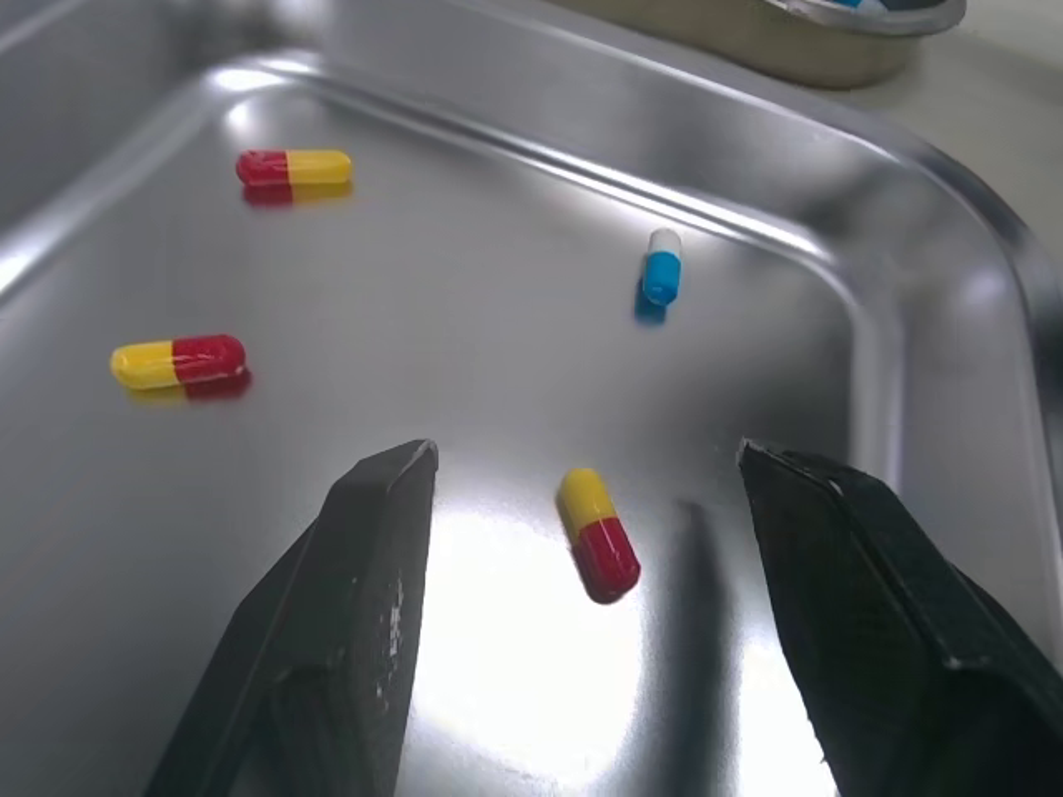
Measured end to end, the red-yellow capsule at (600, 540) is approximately 2.1 cm.
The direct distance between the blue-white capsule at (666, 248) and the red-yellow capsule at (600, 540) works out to 6.9 cm.
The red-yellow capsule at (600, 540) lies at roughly 10.1 cm from the camera.
